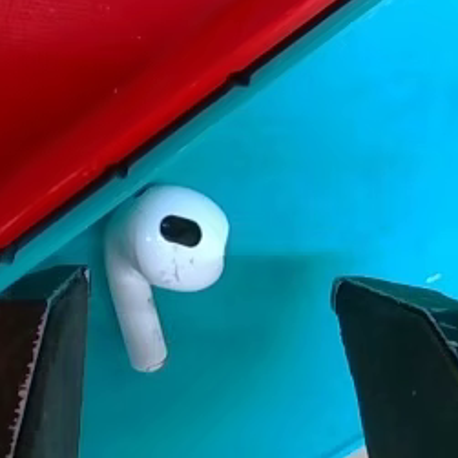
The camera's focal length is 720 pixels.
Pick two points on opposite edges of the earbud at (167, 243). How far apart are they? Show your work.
True size: about 2.3 cm
Edges: (118, 322), (199, 194)
Size in the image = sqrt((199 - 118)^2 + (322 - 194)^2) = 151 px
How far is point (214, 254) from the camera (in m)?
0.101
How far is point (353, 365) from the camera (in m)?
0.105
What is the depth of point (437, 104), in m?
0.104
